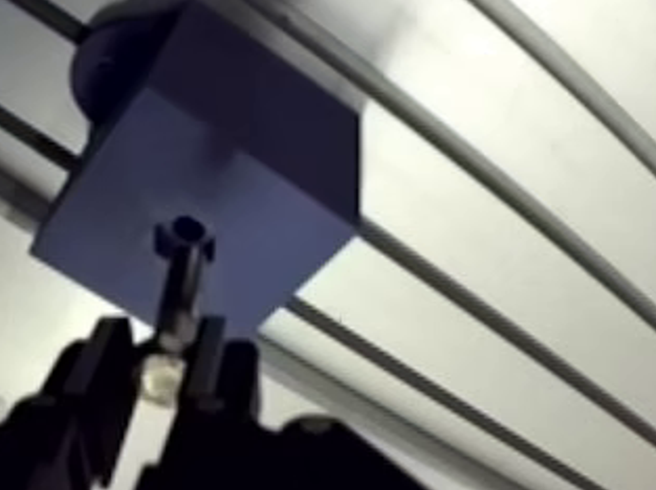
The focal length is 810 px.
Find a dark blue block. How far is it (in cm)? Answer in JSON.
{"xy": [225, 139], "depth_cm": 21.4}
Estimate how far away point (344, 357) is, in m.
0.36
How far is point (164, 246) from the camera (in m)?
0.24
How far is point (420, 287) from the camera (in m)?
0.33
